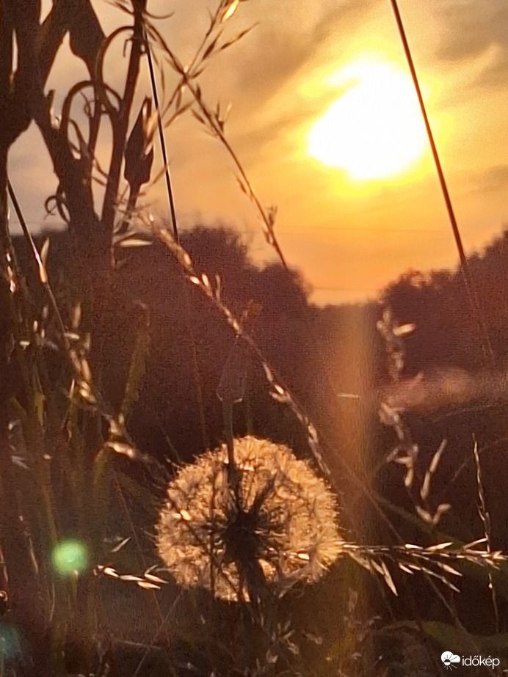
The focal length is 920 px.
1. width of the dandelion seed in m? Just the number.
0.050
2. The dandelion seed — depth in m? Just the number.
0.256
